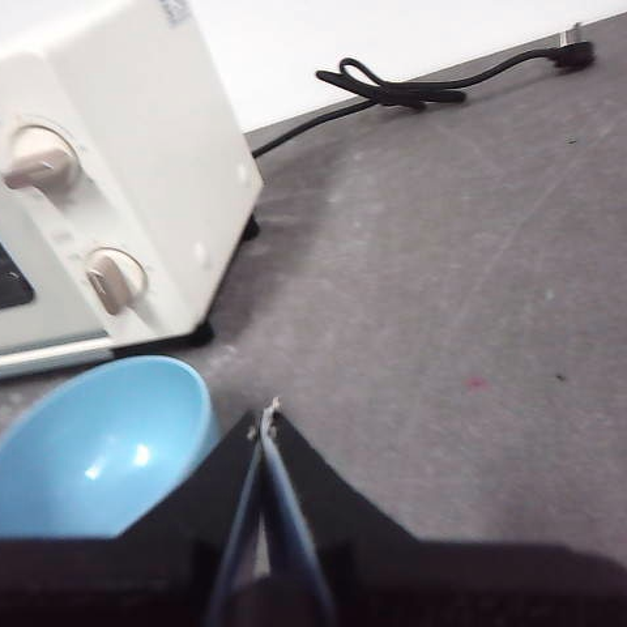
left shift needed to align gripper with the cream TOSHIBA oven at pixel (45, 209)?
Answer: yes
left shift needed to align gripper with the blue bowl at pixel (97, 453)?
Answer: yes
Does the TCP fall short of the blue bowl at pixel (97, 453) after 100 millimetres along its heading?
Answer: yes
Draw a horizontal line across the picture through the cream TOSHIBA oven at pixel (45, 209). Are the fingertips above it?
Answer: no
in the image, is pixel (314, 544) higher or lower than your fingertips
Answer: lower
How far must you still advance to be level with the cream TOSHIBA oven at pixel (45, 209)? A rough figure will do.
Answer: ~8 inches
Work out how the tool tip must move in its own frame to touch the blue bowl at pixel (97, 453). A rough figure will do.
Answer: left: 4 inches, down: 5 inches and forward: 6 inches
